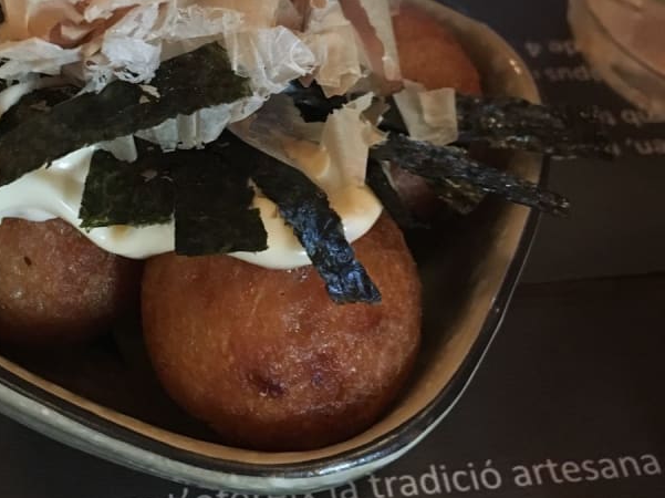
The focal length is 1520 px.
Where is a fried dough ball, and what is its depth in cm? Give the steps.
Pixel: (282, 344)
Endpoints: (147, 344), (417, 342)
Size in pixels = √((417 − 147)² + (344 − 342)²) = 270 px
True size ≈ 4.4 cm
Distance = focal length × true size ÷ size in pixels = 1520 × 4.4 ÷ 270 = 24.8 cm
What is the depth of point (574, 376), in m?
0.293
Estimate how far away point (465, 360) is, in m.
0.246
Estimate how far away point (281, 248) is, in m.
0.246
